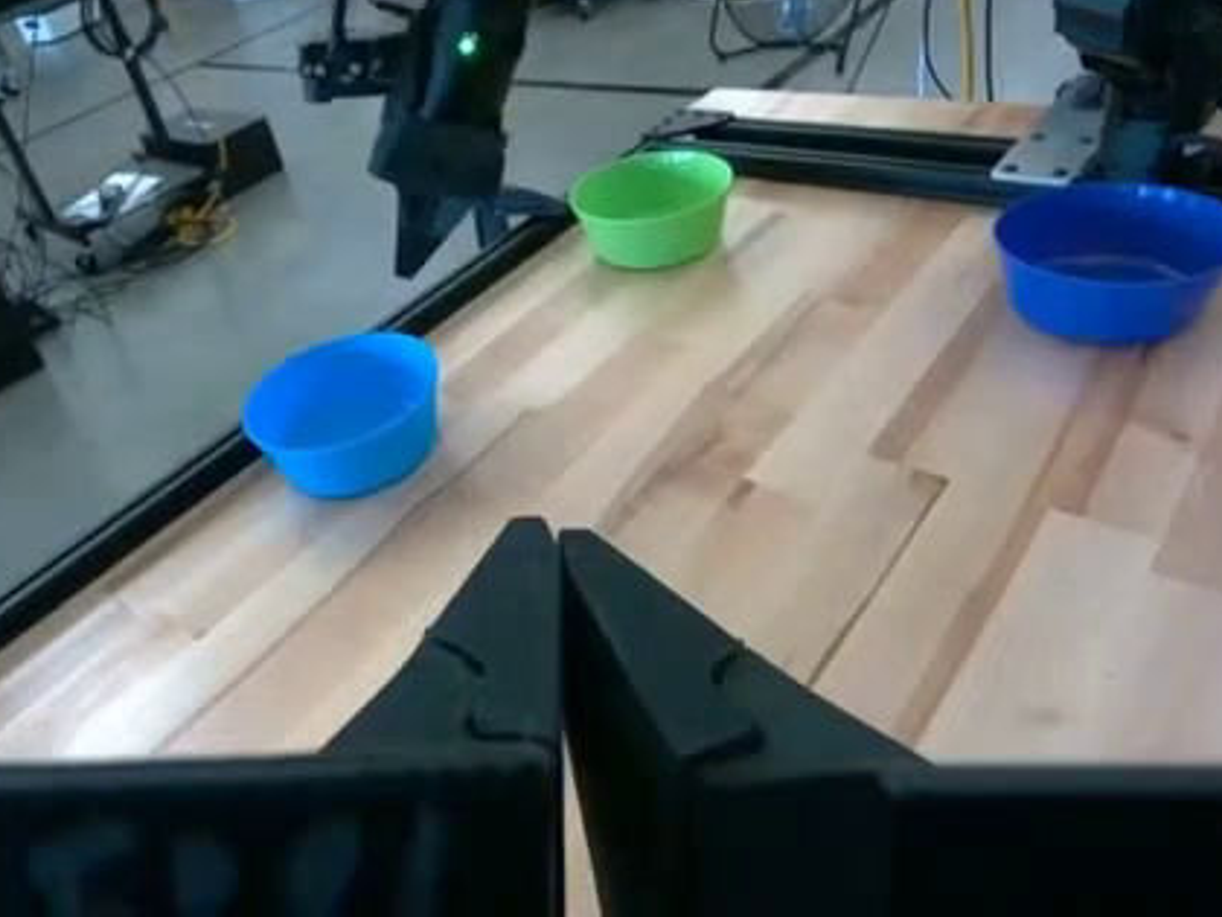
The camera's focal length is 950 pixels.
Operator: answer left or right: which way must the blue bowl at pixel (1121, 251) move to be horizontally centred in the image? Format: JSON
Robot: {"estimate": "left"}
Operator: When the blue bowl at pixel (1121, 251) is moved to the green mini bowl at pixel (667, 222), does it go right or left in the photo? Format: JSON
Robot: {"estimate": "left"}
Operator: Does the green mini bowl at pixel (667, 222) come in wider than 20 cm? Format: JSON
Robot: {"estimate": false}
